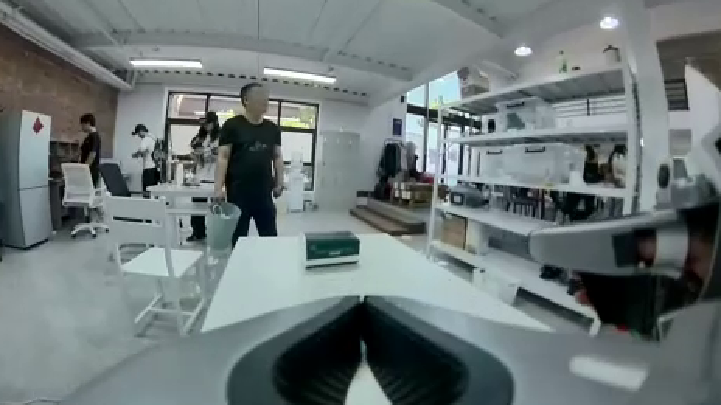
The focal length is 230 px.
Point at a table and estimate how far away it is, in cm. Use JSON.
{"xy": [261, 276], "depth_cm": 52.3}
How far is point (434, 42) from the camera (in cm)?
289.1
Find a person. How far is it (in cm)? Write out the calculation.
Pixel: (250, 163)
Edge pixels: (218, 164), (283, 164)
Apparent span = 283 - 218 = 65 px
Physical span: about 48.7 cm
Depth = focal length * physical span / apparent span = 230 * 48.7 / 65 = 172.3 cm
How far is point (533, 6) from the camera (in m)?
1.77
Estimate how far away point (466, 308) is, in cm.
42.7
